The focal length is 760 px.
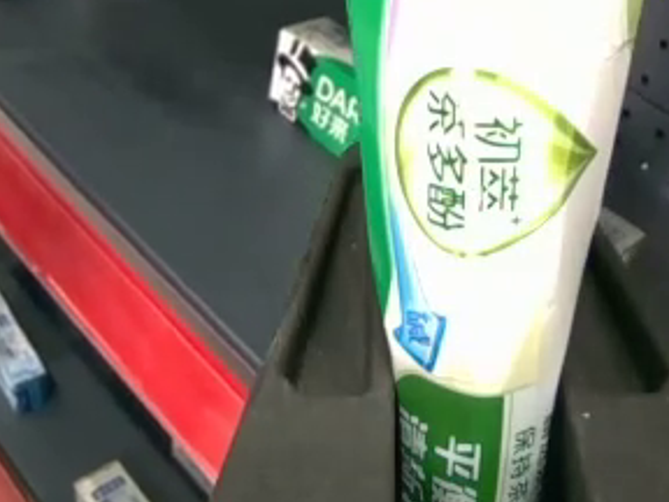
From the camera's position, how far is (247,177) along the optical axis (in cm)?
41.6

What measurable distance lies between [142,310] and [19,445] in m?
0.470

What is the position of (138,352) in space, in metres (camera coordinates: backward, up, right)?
(-0.335, -0.042, -0.083)

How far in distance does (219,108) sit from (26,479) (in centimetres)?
43.6

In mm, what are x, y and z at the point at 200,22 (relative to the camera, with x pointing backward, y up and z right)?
(-512, 156, -90)

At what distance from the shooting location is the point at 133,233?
35.8 cm

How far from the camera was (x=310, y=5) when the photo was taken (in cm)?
54.8

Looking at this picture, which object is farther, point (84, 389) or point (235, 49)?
point (84, 389)

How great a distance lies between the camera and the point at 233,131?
440 mm

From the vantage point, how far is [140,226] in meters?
0.366

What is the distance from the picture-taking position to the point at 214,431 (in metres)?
0.318

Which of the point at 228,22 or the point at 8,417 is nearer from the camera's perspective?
the point at 228,22

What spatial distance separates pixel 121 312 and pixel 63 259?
0.046 metres

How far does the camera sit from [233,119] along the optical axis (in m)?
0.449

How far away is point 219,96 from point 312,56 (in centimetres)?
7.4

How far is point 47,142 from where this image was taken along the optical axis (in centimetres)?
39.3

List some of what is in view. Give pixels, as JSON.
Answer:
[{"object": "pack", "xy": [495, 119]}]

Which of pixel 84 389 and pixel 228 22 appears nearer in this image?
pixel 228 22
